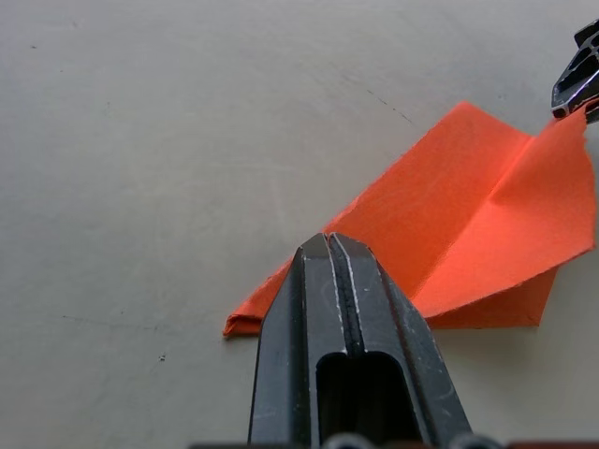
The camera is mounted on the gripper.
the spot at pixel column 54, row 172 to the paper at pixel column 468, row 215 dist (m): 0.136
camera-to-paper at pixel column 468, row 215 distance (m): 0.141
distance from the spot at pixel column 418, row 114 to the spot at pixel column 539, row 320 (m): 0.087
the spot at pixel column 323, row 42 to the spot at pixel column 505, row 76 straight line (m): 0.108
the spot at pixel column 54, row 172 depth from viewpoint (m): 0.089
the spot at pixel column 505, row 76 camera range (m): 0.192
